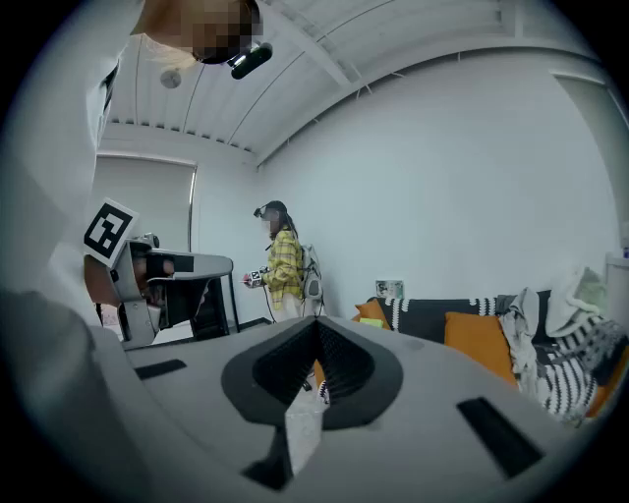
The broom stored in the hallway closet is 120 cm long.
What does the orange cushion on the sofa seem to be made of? Soft fabric
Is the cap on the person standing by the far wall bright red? No, the cap that person is wearing is dark, not bright red.
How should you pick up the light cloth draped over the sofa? Pinch a loose fold of the cloth between your jaws and lift it slowly so it doesn't snag or drag other things along.
i need the depth for the yellow plaid shirt at [283, 264] 98.6 cm
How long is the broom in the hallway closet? 120 cm
